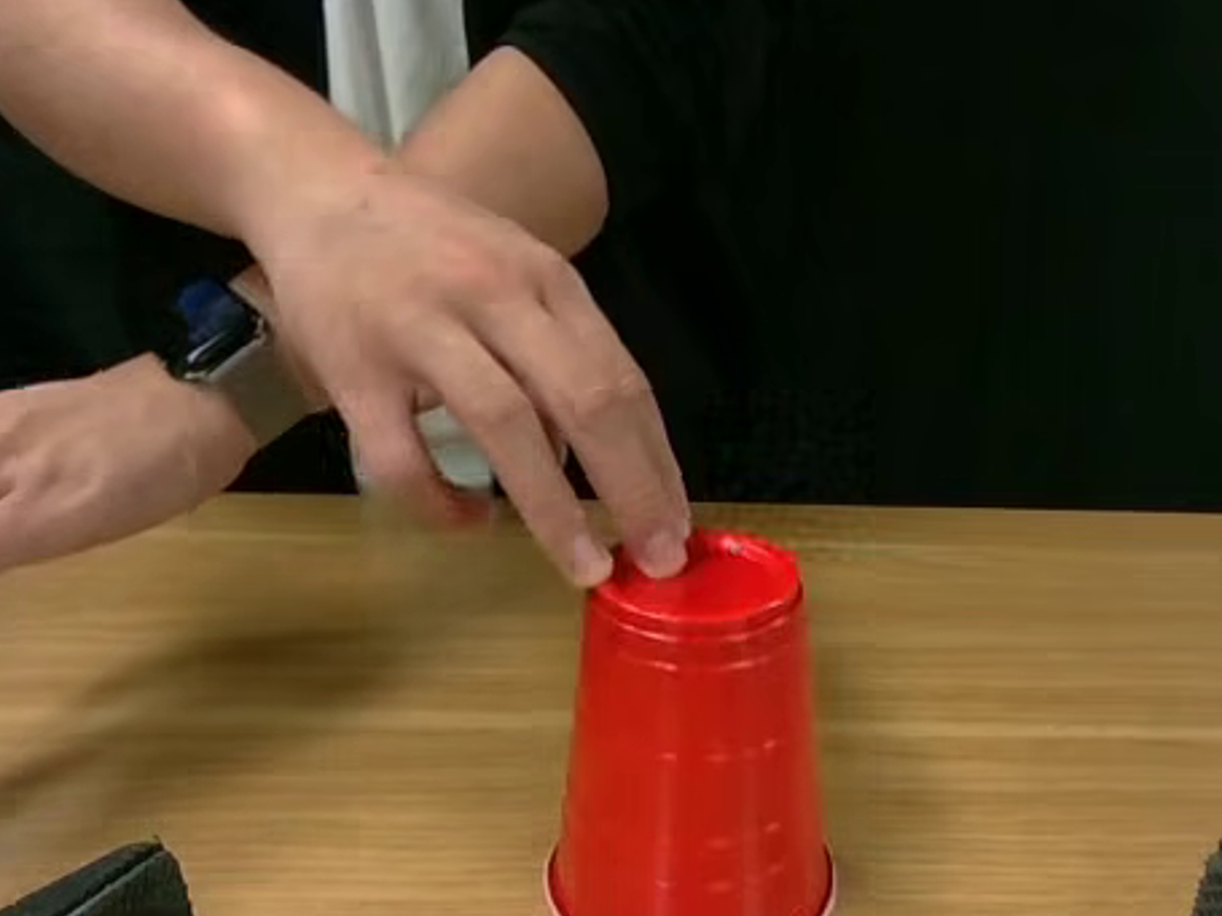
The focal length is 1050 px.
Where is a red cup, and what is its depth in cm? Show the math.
Pixel: (688, 868)
Endpoints: (570, 772), (816, 745)
Span in the image = √((816 - 570)² + (772 - 745)²) = 247 px
Actual span ≈ 7.3 cm
Distance = focal length · actual span / span in the image = 1050 · 7.3 / 247 = 31.0 cm
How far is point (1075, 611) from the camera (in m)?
0.521
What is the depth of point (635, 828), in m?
0.295
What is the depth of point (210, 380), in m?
0.358
